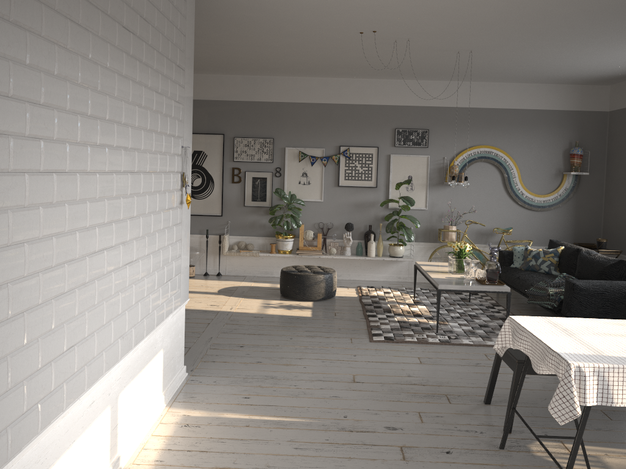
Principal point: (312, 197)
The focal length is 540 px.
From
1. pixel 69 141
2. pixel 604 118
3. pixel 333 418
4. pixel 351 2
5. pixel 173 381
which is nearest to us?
pixel 69 141

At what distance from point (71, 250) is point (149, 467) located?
1.40m

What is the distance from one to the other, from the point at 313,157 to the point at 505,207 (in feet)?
9.66

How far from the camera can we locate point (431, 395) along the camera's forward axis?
3.92 metres

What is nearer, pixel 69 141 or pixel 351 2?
pixel 69 141

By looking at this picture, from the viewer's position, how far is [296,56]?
21.7ft

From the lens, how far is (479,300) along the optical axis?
22.6 feet

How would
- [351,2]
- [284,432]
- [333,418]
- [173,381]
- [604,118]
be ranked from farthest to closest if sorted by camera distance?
[604,118]
[351,2]
[173,381]
[333,418]
[284,432]

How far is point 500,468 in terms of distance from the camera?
297 cm

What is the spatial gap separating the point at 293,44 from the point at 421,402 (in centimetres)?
396

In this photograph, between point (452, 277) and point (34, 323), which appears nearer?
point (34, 323)

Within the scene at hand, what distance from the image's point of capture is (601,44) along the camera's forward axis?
555cm

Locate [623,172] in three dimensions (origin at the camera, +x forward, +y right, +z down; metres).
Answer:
(7.49, 4.30, -0.35)

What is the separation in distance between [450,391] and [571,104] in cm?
557

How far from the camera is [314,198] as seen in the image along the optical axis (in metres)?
8.08

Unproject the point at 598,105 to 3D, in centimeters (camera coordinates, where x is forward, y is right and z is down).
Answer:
(793, 419, -135)

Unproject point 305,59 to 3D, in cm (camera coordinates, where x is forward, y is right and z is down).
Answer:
(676, -9, -173)

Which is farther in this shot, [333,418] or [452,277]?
[452,277]

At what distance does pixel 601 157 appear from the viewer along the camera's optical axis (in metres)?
7.96

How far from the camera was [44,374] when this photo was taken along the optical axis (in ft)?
6.56

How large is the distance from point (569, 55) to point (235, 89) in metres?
4.50

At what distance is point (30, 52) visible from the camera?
72.2 inches

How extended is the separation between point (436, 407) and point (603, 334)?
1.32 m
